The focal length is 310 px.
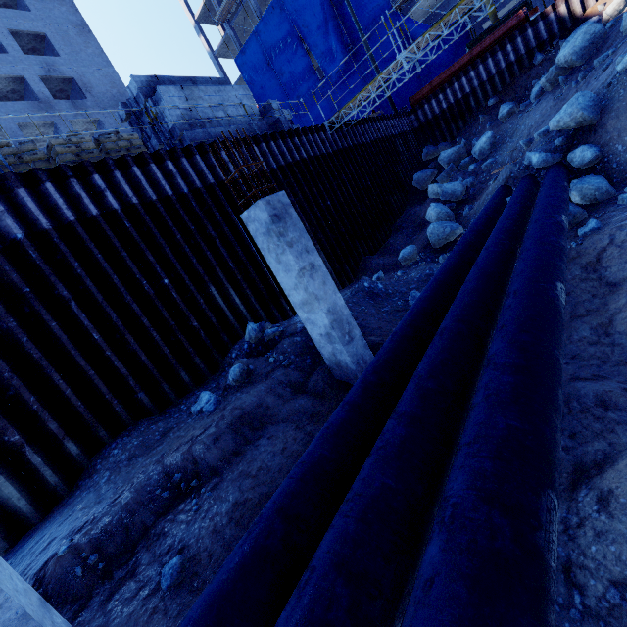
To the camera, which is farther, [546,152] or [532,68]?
[532,68]

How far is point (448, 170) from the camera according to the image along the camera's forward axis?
1767 centimetres

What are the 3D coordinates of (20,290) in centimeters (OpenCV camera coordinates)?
(-572, -45, 611)

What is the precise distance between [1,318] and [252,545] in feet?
21.3

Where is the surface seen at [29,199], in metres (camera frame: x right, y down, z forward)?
(-5.88, -2.36, 6.50)

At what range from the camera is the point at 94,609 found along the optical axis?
12.4 ft

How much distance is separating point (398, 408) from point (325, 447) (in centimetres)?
87

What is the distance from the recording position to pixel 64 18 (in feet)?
99.7

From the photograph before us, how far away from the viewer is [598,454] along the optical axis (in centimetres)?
390

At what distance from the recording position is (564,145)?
35.7 ft

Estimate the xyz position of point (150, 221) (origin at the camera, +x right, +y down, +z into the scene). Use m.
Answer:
(-4.21, -2.36, 8.09)

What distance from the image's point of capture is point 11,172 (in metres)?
6.38

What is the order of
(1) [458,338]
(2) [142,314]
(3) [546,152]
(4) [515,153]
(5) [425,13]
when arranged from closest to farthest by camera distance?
(1) [458,338] < (2) [142,314] < (3) [546,152] < (4) [515,153] < (5) [425,13]

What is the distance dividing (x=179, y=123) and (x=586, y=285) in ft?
39.3

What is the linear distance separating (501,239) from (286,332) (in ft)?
17.3

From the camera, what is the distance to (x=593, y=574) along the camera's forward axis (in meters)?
2.82

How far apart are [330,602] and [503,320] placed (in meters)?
3.31

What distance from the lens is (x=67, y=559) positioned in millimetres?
4207

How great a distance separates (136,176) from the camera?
320 inches

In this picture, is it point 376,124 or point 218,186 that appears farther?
point 376,124

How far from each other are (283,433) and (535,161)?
12.7 m

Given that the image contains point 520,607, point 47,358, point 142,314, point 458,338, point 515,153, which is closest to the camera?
point 520,607

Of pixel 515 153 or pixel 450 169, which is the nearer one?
pixel 515 153
